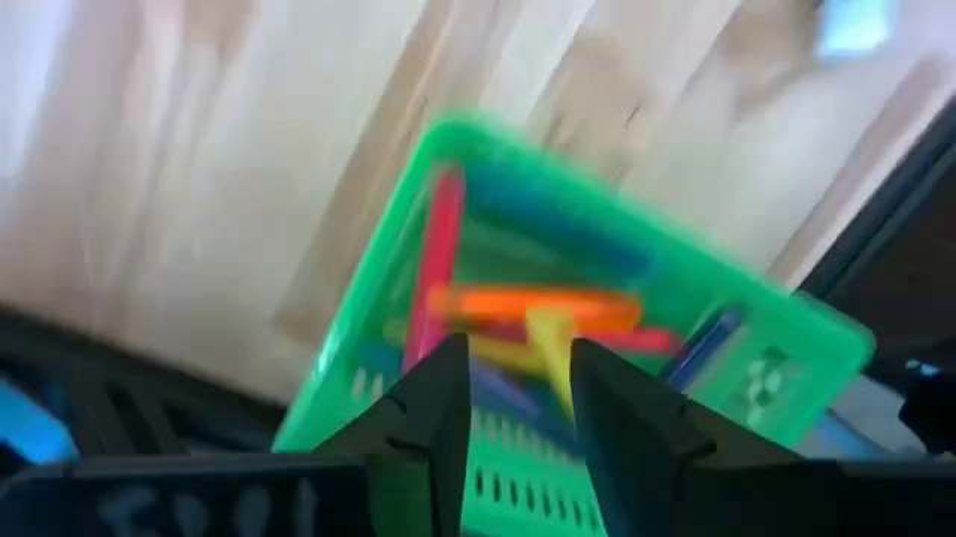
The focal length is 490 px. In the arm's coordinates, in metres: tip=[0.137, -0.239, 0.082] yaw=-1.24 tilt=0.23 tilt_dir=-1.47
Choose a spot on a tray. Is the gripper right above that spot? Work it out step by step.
Tray: pixel (374, 284)
Where the gripper would land: (491, 293)
Offset right in the image ≈ -0.032 m
Offset up in the image ≈ 0.013 m
Image right, in the arm's axes = (cos(yaw), sin(yaw)) = (cos(-1.24), sin(-1.24)) = (0.325, -0.946)
Image up, in the arm's axes = (-sin(yaw), cos(yaw)) = (0.946, 0.325)
Move = offset right × image right + offset up × image up = -0.032 × (0.325, -0.946) + 0.013 × (0.946, 0.325) = (0.002, 0.034) m
Target = tip + move = (0.137, -0.239) + (0.002, 0.034) = (0.139, -0.205) m
Distance to move = √(0.002² + 0.034²) = 0.034 m
Lined up (within 0.02 m)? 0.034 ≥ 0.02, so no
